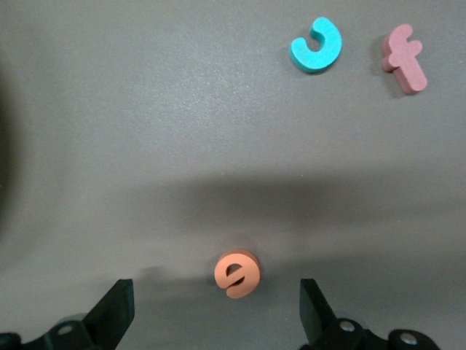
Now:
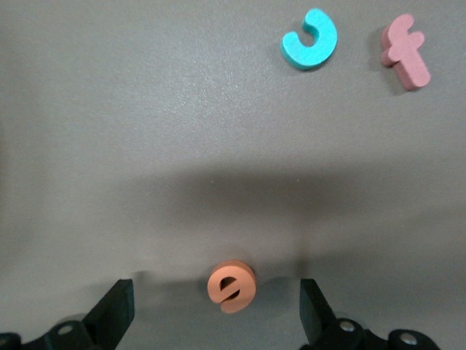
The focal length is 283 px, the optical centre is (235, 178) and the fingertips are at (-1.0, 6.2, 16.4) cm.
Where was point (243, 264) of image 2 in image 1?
[249, 253]
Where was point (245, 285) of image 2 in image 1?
[250, 272]
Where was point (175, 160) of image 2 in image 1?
[188, 153]
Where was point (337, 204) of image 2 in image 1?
[339, 202]
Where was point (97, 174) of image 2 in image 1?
[115, 165]
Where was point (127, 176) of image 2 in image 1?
[142, 168]
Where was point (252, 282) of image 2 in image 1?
[256, 270]
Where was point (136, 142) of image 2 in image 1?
[152, 136]
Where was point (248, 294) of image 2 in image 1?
[252, 280]
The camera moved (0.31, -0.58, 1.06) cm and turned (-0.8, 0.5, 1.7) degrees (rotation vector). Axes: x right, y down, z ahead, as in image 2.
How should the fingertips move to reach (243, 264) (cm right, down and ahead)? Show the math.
In image 1: (249, 253)
Lens distortion: small
With the camera's turn undone = (249, 253) rotated by (0.8, -0.5, -1.7) degrees = (249, 248)
Parallax in y = 248 - 264 = -16 px
Pixels from centre = 248 - 178 = 70 px
Depth = (focal length * move down - pixels from centre * move ahead) / parallax = (283 * (-0.58) - 70 * 1.06) / (-16) = (-164.14 - 74.2) / (-16) = -238.34 / (-16) = 14.9 cm
Right of the camera = (x - centre x) * depth / focal length = (243 - 235) * 14.9 / 283 = 0.4 cm
Down from the camera = (y - centre y) * depth / focal length = (264 - 178) * 14.9 / 283 = 4.5 cm
From the fingertips = (right, down, depth) - fingertips = (0.4, 4.5, 14.9) - (-1.0, 6.2, 16.4) = (1.4, -1.7, -1.5) cm
Between the fingers? maybe
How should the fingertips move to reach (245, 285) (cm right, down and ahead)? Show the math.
In image 1: (250, 272)
Lens distortion: small
With the camera's turn undone = (250, 272) rotated by (0.8, -0.5, -1.7) degrees = (250, 267)
Parallax in y = 267 - 285 = -18 px
Pixels from centre = 267 - 178 = 89 px
Depth = (focal length * move down - pixels from centre * move ahead) / parallax = (283 * (-0.58) - 89 * 1.06) / (-18) = (-164.14 - 94.34) / (-18) = -258.48 / (-18) = 14.4 cm
Right of the camera = (x - centre x) * depth / focal length = (245 - 235) * 14.4 / 283 = 0.5 cm
Down from the camera = (y - centre y) * depth / focal length = (285 - 178) * 14.4 / 283 = 5.4 cm
From the fingertips = (right, down, depth) - fingertips = (0.5, 5.4, 14.4) - (-1.0, 6.2, 16.4) = (1.5, -0.8, -2.0) cm
Between the fingers? yes
